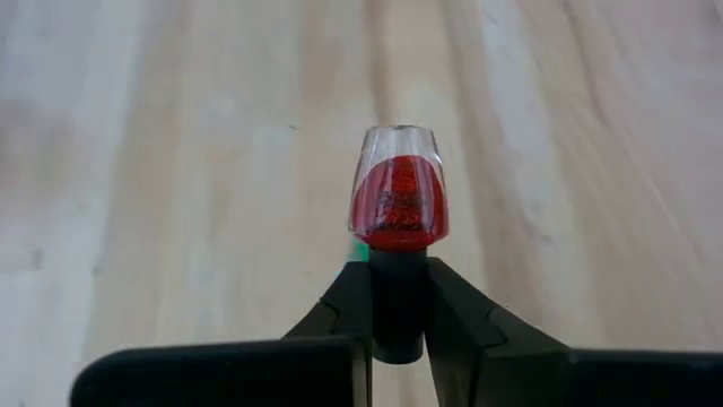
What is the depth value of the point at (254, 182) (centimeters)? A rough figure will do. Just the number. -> 22
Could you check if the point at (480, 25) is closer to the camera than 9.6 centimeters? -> no
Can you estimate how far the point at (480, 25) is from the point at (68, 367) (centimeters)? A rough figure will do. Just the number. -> 32
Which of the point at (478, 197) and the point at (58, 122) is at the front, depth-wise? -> point at (478, 197)
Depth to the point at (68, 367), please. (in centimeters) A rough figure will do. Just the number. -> 22
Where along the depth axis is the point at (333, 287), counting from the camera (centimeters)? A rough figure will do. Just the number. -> 8
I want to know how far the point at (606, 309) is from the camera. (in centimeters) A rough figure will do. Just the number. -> 16
